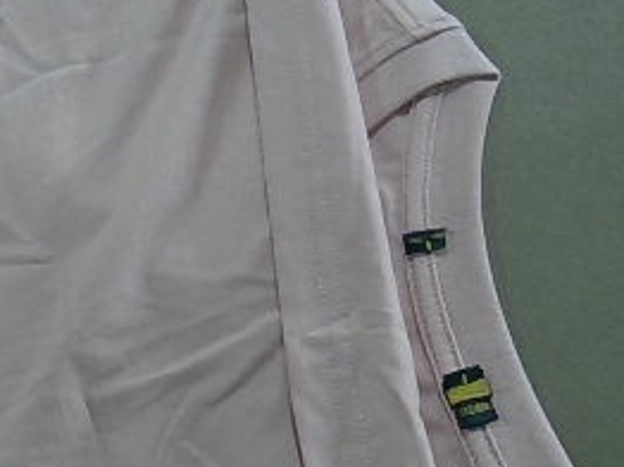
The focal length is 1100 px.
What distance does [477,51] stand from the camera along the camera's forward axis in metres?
0.355

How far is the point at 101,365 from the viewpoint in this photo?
337mm

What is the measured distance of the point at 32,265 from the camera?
0.357m

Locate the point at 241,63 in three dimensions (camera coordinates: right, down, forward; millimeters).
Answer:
(-23, -56, 372)

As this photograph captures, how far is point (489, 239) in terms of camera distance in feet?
1.079

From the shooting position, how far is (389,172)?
1.136 ft

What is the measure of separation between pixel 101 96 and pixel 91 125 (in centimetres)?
1.1

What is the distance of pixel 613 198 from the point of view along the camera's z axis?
32.5 cm

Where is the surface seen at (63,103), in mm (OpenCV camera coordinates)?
(-85, -44, 380)

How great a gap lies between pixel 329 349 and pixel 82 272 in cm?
8.8

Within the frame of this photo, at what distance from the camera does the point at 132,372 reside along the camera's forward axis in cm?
33.3

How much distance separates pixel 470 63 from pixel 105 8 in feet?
0.426

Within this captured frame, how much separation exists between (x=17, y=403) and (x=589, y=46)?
208 millimetres

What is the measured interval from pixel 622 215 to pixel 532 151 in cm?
3.4

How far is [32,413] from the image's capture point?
0.334 meters

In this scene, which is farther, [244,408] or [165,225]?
[165,225]

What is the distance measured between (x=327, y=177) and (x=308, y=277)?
33 millimetres

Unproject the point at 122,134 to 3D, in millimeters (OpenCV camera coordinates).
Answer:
(-63, -32, 370)

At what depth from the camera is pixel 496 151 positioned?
1.116 ft

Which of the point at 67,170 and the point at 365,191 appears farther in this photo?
the point at 67,170
